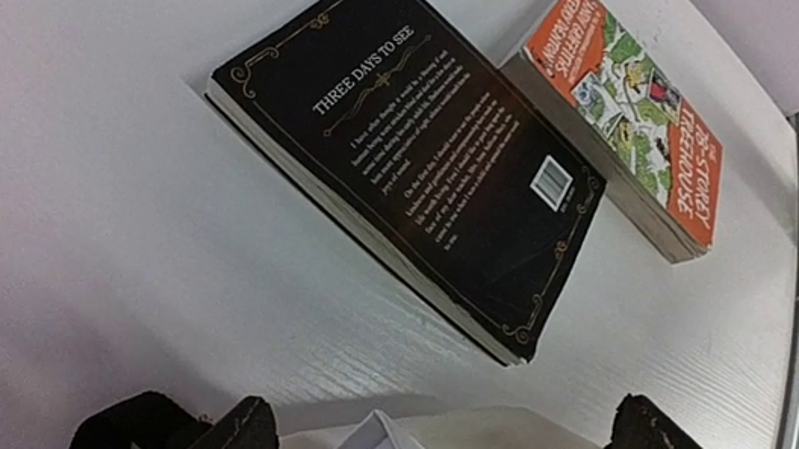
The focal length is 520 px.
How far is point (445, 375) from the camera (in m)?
0.242
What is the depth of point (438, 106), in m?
0.285
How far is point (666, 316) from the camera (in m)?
0.337
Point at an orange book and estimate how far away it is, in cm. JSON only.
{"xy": [631, 111], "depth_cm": 35.5}
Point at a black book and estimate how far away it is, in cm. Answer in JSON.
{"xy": [412, 164], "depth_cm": 26.2}
